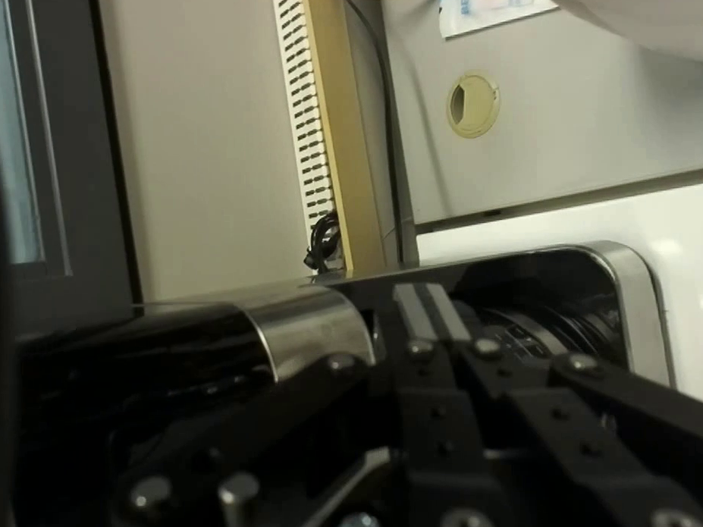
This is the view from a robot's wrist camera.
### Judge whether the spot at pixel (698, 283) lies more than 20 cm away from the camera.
Yes.

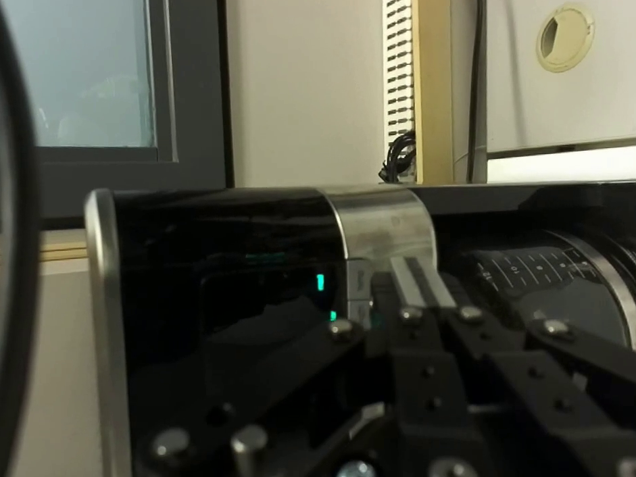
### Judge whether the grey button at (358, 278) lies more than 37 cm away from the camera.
No.

